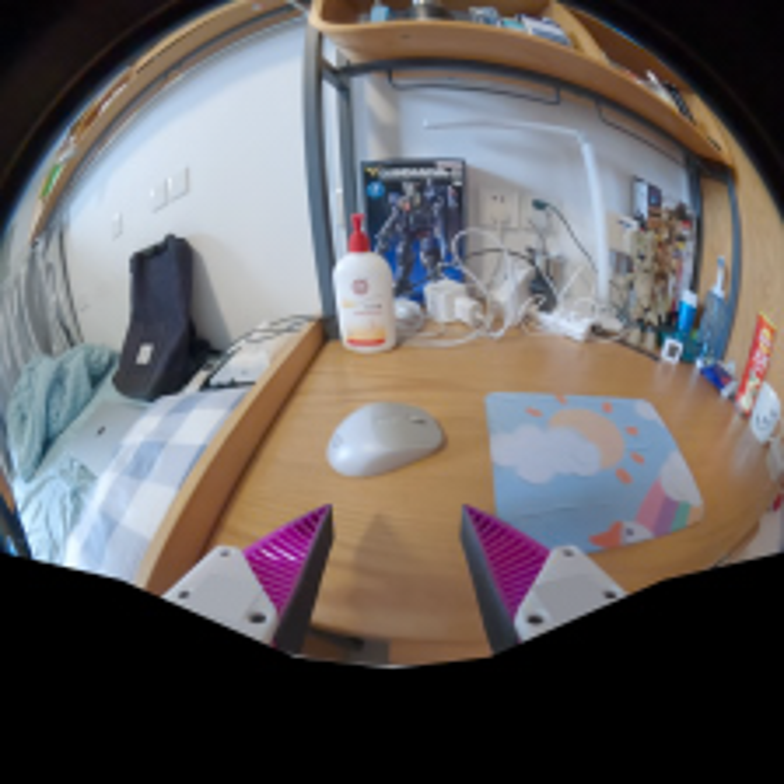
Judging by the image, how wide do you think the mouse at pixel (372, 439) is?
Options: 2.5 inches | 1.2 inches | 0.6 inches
2.5 inches
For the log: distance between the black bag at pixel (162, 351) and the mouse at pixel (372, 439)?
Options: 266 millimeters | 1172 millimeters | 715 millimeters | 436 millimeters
715 millimeters
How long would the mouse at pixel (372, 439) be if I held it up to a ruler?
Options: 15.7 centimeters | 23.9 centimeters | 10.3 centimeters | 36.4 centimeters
10.3 centimeters
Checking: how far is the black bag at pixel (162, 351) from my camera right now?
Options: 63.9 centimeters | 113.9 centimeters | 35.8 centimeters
63.9 centimeters
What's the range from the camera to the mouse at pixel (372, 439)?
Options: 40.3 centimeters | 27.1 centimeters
27.1 centimeters
